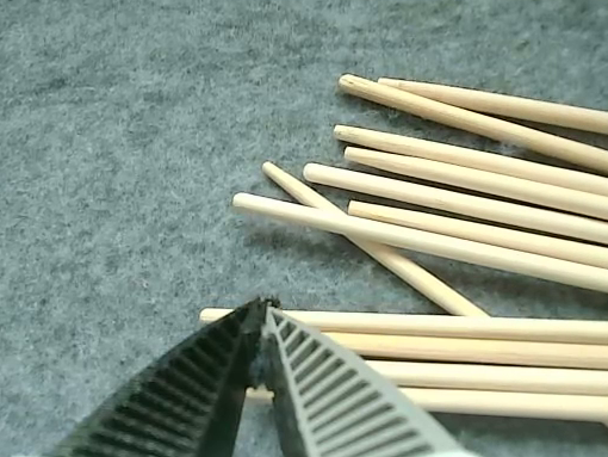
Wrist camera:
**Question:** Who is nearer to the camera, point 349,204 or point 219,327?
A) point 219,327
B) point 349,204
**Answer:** A

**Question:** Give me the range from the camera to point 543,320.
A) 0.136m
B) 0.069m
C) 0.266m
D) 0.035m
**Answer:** A

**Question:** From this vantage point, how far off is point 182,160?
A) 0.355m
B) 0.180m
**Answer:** B

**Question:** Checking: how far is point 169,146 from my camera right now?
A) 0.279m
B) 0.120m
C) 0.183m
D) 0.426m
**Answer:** C

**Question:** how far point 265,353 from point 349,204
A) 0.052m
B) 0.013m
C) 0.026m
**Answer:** A

